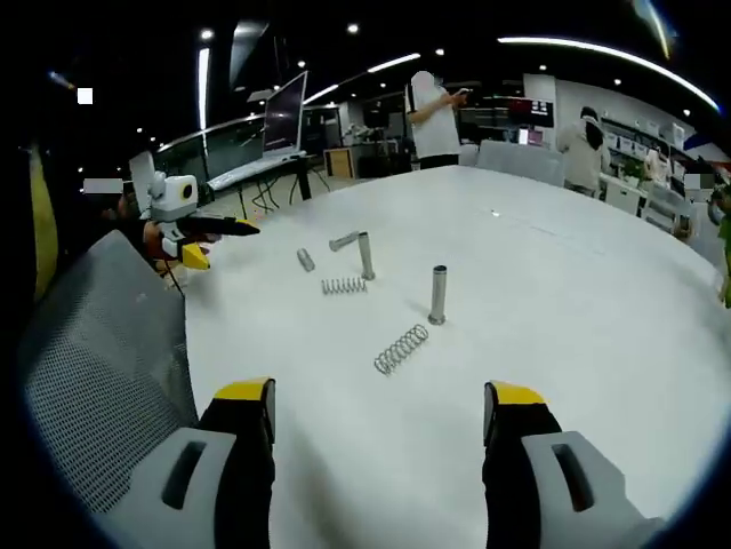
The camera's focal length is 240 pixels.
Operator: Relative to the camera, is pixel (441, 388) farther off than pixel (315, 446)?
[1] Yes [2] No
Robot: [1] Yes
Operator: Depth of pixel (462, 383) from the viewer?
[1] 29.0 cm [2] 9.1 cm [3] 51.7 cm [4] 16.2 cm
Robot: [4] 16.2 cm
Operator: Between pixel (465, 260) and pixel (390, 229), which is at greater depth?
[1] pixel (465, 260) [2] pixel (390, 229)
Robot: [2] pixel (390, 229)
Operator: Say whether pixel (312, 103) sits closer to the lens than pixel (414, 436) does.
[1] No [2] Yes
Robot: [1] No
